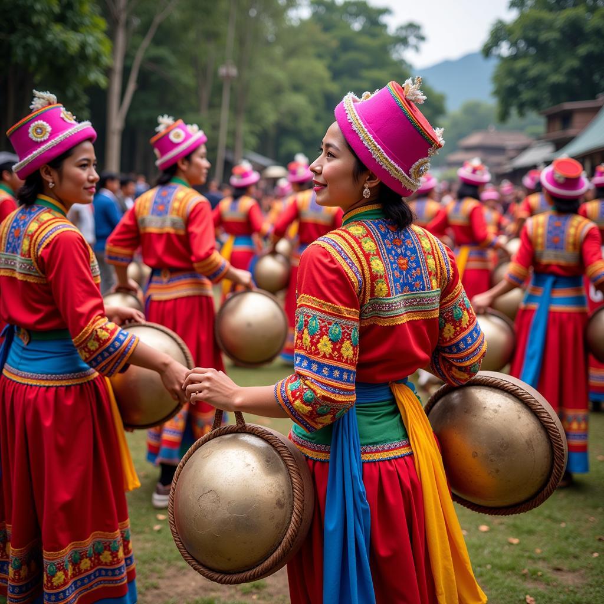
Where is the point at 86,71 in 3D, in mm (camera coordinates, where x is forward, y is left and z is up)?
(10914, 3671, 3932)

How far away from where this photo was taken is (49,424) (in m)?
2.62

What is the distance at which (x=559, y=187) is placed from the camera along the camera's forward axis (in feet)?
14.9

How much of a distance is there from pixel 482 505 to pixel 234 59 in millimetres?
31786

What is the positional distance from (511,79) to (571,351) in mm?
34600

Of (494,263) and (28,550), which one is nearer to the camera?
(28,550)

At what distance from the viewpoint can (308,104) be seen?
140 ft

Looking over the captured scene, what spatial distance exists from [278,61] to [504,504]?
41215mm

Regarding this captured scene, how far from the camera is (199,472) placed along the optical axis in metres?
1.88

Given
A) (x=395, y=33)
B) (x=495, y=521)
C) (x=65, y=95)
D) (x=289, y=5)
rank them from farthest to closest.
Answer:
(x=395, y=33), (x=289, y=5), (x=65, y=95), (x=495, y=521)

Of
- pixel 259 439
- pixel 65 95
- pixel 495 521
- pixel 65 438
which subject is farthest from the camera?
pixel 65 95

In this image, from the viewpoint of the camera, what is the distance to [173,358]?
2846 mm

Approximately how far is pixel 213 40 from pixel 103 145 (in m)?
6.70

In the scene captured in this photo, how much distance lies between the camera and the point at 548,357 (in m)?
4.76

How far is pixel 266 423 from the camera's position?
577 cm

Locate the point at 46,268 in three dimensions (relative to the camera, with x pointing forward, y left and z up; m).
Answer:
(2.55, 1.01, 0.13)

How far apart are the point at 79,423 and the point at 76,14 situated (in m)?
9.80

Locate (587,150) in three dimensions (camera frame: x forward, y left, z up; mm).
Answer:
(19328, -8600, 4563)

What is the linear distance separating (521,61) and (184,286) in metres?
35.1

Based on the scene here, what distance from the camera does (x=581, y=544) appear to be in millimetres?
3836

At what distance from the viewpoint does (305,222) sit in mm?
7535

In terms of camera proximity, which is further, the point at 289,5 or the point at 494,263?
the point at 289,5

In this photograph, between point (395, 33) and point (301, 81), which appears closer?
point (301, 81)
